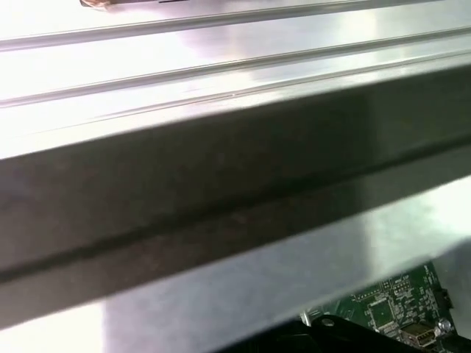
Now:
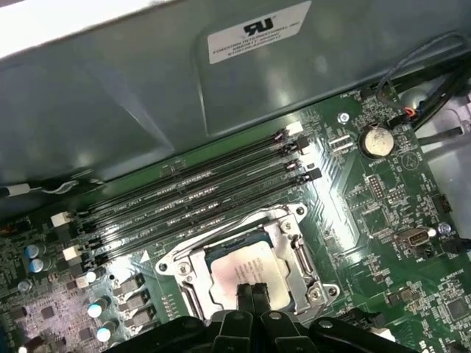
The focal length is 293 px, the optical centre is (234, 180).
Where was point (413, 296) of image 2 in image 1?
out of view
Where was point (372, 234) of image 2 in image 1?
[378, 328]
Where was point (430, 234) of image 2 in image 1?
[436, 334]
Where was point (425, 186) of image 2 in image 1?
[427, 278]
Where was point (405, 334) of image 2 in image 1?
out of view
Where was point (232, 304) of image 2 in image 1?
out of view
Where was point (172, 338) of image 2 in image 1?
on the gripper
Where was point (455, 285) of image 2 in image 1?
out of view
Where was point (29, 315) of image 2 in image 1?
out of view
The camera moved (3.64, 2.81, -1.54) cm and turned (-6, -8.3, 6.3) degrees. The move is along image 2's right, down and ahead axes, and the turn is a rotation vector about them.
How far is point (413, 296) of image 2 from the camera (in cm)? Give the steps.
Same point in image 1: out of view, so can't triangulate
Depth by eye ≈ 19.2 cm
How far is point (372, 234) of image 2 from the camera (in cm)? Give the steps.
Same point in image 1: (378, 328)
Lens distortion: small
Without the rotation = (378, 328) rotated by (6, 8.3, -6.3) degrees = (442, 283)
Parallax in x = 442 − 372 = 70 px
Pixels from centre = 442 − 234 = 208 px
Depth = (focal length × move right − pixels from centre × move ahead) / parallax = (293 × 3.64 − 208 × (-1.54)) / 70 = (1066.52 − (-320.32)) / 70 = 1386.84 / 70 = 19.8 cm
